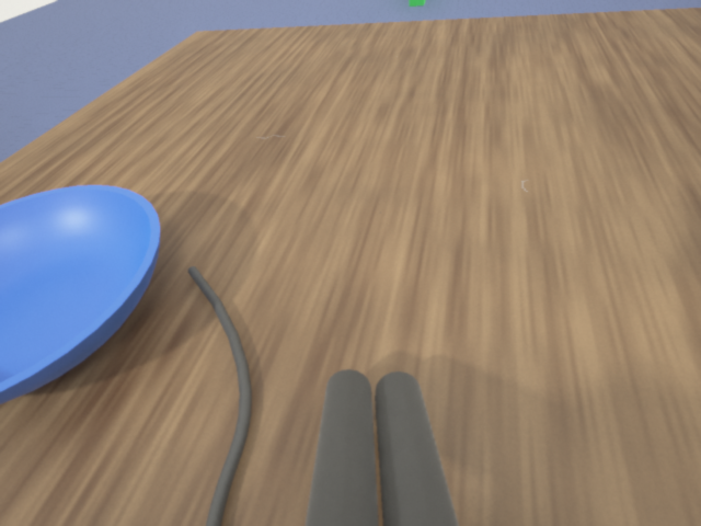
- how about the bowl seen at column 69, row 277, is it farther than 30cm from the camera
Return a boolean.
- false
- Of the surface at column 377, row 240 and the surface at column 226, row 126, is the latter farther from the camera? Return a boolean.
- true
- How far away does the surface at column 391, row 242 sit from the point where this was shot? Answer in a sentence.
- Measured from the camera, the surface at column 391, row 242 is 15cm away.
- Which is the closer of the two, the surface at column 308, row 174 or the surface at column 301, row 264? Answer in a sentence.
- Between the surface at column 308, row 174 and the surface at column 301, row 264, the lens is nearest to the surface at column 301, row 264.
- How far off is the surface at column 308, row 174 from the bowl seen at column 69, row 277? Answer in a sentence.
- The bowl seen at column 69, row 277 and the surface at column 308, row 174 sit about 11cm from each other.
- nearer the camera? the surface at column 269, row 190 or the surface at column 317, row 251
Answer in a sentence.
- Of the surface at column 269, row 190 and the surface at column 317, row 251, the shallower in depth is the surface at column 317, row 251.
- How far are the surface at column 226, row 126 and the surface at column 377, row 240 from each other? Answer in a sentence.
- The 3D distance between the surface at column 226, row 126 and the surface at column 377, row 240 comes to 14cm.
